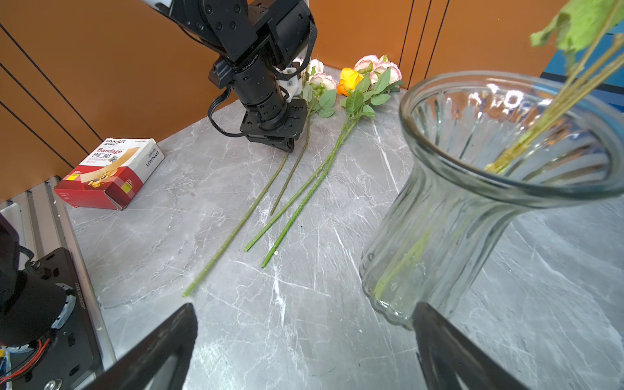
Horizontally in the image, the red bandage box @ <102, 184> is, relative to the vase, to the left.
The red bandage box @ <102, 184> is the target; the vertical direction the vase needs to travel in the image is down.
depth from camera, the red bandage box @ <102, 184> vs the vase: farther
